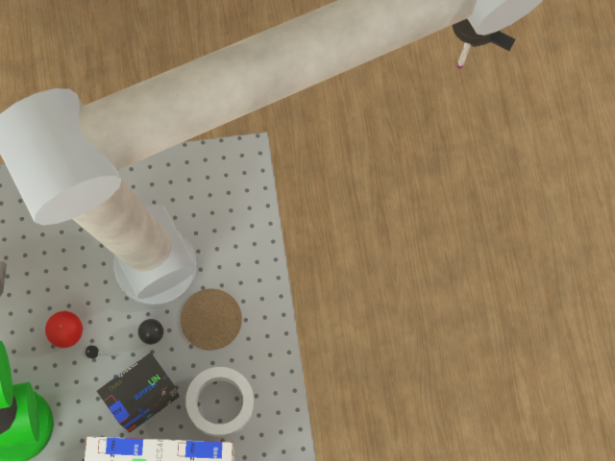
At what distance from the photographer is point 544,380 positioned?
2711mm

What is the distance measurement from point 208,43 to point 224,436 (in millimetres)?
1291

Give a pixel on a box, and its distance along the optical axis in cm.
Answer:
(138, 393), 174.3 cm

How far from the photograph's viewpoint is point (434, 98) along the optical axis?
288.0 cm

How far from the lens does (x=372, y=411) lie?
8.767 ft

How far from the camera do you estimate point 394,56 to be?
9.526ft

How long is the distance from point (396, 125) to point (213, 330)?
3.566ft

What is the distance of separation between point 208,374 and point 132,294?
186mm

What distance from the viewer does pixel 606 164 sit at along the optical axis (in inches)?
112.53

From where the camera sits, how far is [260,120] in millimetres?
2841

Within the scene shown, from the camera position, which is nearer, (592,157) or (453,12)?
(453,12)

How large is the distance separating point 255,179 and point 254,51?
0.703m

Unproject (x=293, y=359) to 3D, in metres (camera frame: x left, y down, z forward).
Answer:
(0.023, 0.217, 1.930)

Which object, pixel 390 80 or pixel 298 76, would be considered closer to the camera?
pixel 298 76

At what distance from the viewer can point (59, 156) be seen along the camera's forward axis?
123.1cm

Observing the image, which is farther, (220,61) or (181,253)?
(181,253)

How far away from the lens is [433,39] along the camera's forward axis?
2921 millimetres

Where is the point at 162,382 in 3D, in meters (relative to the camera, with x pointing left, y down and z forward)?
(0.220, 0.231, 1.749)
